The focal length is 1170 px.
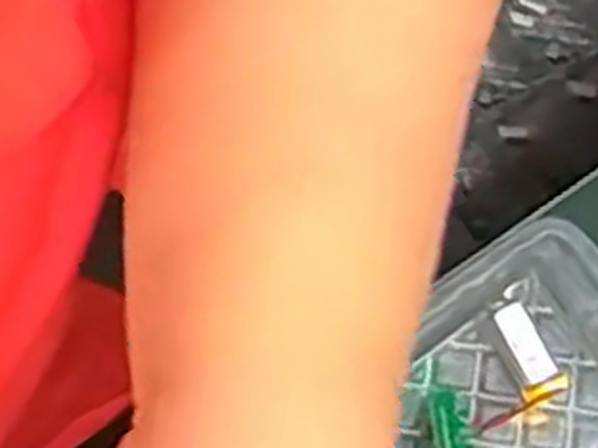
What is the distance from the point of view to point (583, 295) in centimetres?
37.0

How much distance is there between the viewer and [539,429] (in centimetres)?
37.9

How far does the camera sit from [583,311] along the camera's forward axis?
372mm

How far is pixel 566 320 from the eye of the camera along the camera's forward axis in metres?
0.375

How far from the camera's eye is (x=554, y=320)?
0.375 m

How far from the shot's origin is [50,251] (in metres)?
0.246
